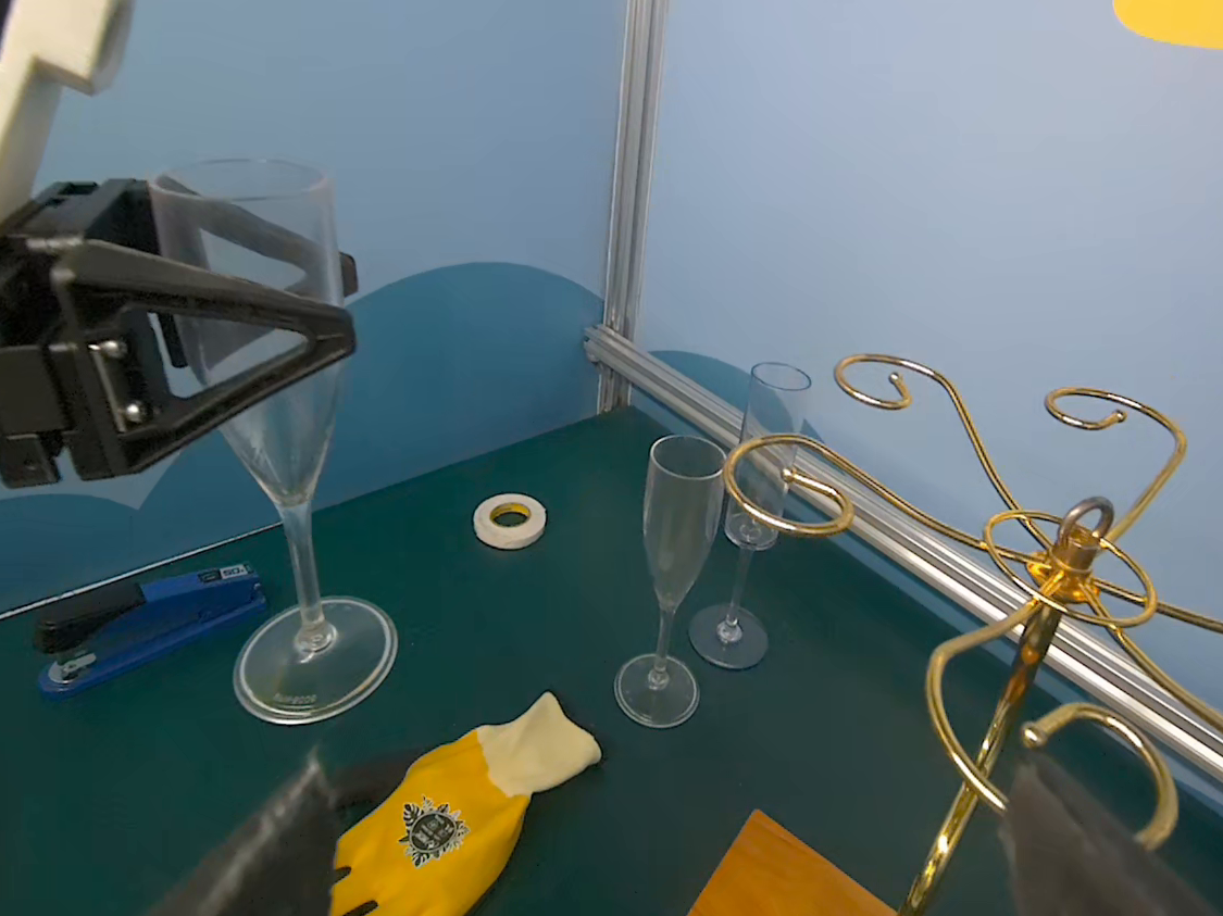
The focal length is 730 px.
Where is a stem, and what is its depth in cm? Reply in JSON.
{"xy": [312, 636], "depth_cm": 58.2}
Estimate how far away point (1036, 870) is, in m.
0.086
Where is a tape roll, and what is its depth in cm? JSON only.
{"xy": [508, 536], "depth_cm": 75.5}
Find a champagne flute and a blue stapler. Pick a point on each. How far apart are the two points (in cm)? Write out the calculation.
Champagne flute: at (682, 500), depth ≈ 49.8 cm
Blue stapler: at (116, 626), depth ≈ 58.1 cm
Gap in the image plane ≈ 45.9 cm
Depth gap = 58.1 - 49.8 = 8.3 cm
Distance = √(gap in the image plane² + depth gap²) = √(45.9² + 8.3²) = 46.6 cm
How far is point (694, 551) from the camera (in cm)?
52.2
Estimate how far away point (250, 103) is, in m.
0.629
